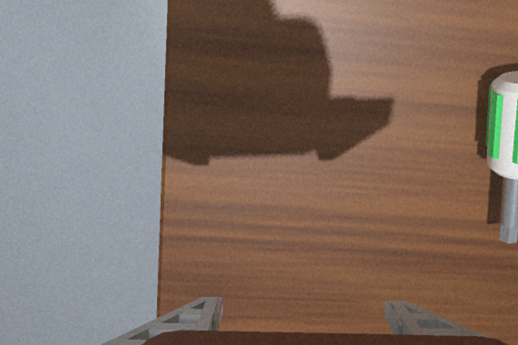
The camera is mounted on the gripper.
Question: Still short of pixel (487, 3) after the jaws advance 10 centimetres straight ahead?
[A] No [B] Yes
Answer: [A]

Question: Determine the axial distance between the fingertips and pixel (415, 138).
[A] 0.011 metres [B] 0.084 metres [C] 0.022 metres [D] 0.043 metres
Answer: [B]

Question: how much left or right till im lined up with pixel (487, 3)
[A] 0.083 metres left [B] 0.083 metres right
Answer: [B]

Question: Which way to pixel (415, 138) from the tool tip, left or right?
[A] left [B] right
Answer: [B]

